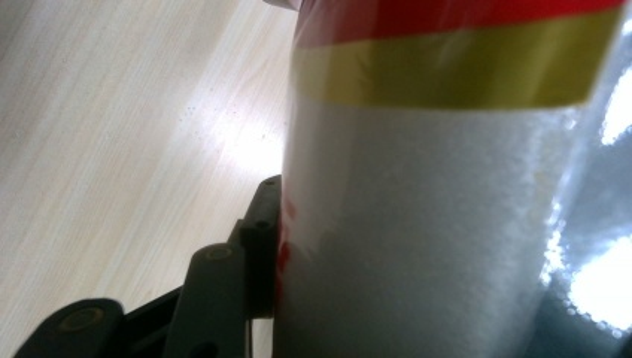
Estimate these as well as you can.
am i right that point (260, 88) is further from camera than point (29, 58)
(A) Yes (B) No
A

am i right that point (72, 24) is further from camera than point (67, 290)
(A) No (B) Yes
A

am i right that point (128, 254) is further from camera than point (109, 36)
(A) Yes (B) No
A

Need depth of point (173, 73) from the camera.
(A) 129 mm (B) 205 mm
B

